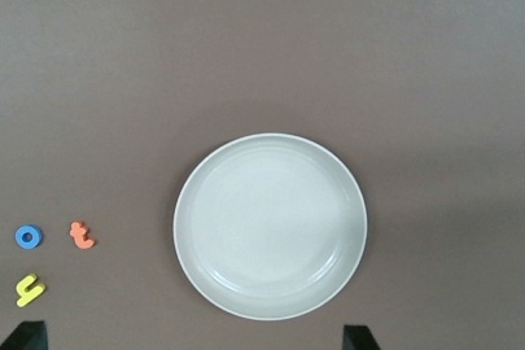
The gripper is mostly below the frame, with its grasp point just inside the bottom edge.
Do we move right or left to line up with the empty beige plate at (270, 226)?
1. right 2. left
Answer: 1
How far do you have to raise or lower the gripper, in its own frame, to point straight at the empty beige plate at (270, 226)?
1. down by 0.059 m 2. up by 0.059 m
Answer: 1
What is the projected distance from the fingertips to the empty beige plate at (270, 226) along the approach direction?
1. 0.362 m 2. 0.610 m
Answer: 1
